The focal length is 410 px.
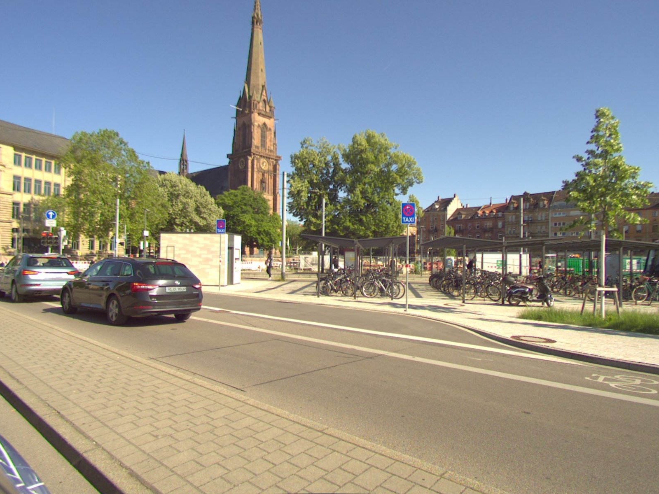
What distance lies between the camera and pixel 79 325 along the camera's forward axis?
8.93 metres

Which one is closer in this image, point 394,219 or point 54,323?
point 54,323

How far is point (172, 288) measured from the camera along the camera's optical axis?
29.7 feet

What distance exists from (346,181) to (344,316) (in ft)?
165

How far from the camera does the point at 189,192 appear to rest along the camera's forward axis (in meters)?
72.0

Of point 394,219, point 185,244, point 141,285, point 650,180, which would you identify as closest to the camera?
point 141,285

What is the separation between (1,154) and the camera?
6592 cm

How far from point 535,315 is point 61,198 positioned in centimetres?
6912

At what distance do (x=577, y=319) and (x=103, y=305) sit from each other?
1174 centimetres

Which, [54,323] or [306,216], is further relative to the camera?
[306,216]

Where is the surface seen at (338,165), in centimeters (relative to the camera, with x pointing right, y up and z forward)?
(150, 1275, 6596)

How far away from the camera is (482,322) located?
10.4 meters

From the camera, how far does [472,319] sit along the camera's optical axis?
36.5ft

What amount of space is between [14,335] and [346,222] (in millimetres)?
52055

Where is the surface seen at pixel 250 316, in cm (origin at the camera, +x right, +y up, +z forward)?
(-217, -187, 1131)

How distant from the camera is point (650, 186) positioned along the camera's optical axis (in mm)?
10523

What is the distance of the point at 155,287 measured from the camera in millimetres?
8704

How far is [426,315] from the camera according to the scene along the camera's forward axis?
1148 centimetres

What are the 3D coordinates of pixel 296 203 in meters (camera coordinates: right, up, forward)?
(-4.98, 6.39, 62.02)

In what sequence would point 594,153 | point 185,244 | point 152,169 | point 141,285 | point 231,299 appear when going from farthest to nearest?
point 152,169
point 185,244
point 231,299
point 594,153
point 141,285

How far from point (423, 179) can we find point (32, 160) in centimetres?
6649

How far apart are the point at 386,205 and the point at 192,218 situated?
33.8m

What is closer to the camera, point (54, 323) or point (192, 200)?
point (54, 323)
